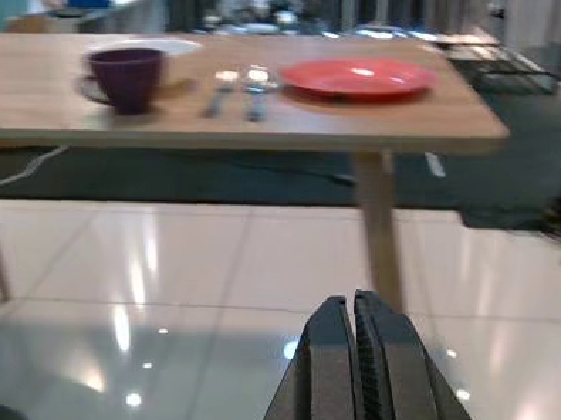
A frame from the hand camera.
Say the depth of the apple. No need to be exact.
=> This image doesn't seem to have an apple in it.
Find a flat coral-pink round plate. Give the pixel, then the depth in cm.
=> (358,77), 80 cm
